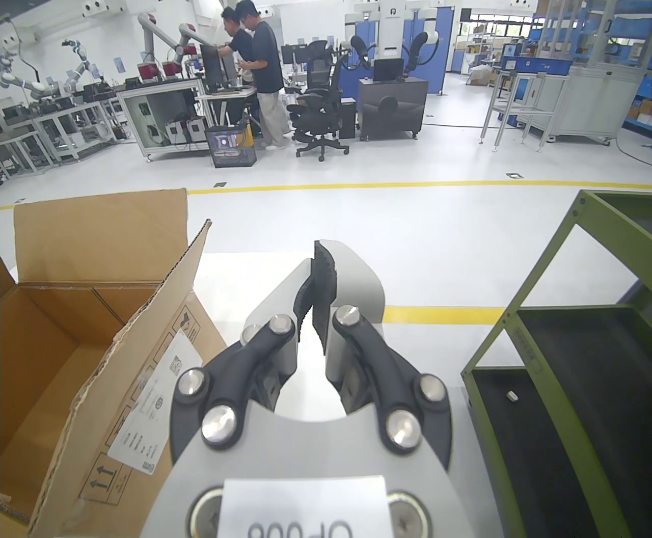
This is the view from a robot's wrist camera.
Question: Work out whether the spot at (150,186) or the spot at (558,383) is the more distant one. Return JSON.
Answer: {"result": "spot at (150,186)"}

Question: depth from camera for the spot at (418,183)
(in meters) Return JSON.
Answer: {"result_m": 2.18}

Question: Which is at a greater distance from the camera, the green cart at (561,357) or the spot at (439,290)? Return JSON.
Answer: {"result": "spot at (439,290)"}

